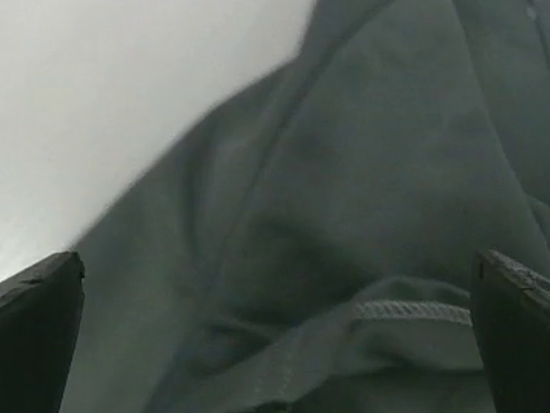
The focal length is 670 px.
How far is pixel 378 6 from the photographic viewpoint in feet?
0.779

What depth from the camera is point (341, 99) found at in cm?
23.2

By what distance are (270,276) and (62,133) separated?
8.6 centimetres

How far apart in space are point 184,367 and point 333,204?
73 millimetres

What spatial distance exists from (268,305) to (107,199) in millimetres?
65

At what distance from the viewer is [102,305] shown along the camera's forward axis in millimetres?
217

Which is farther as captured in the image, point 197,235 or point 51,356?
point 197,235

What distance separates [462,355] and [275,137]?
3.81 inches

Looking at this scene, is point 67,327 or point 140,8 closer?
point 67,327

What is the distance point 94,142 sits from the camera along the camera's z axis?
0.227 m

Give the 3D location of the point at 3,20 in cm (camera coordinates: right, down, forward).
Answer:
(-9.4, -6.5, 23.0)

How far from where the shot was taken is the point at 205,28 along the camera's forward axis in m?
0.235

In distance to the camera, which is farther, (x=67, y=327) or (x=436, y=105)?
(x=436, y=105)

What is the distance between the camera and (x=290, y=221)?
0.737 ft

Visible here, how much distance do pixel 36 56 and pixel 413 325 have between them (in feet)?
0.520

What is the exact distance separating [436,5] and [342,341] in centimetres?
12.5

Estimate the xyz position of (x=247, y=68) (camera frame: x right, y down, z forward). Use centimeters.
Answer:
(-1.0, -4.9, 23.4)

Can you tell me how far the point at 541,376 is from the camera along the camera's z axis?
11.0cm

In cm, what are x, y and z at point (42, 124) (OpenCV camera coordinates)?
(-7.9, -2.8, 22.6)

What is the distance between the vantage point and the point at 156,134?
22.9 centimetres

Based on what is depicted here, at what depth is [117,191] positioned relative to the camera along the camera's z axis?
22.5cm
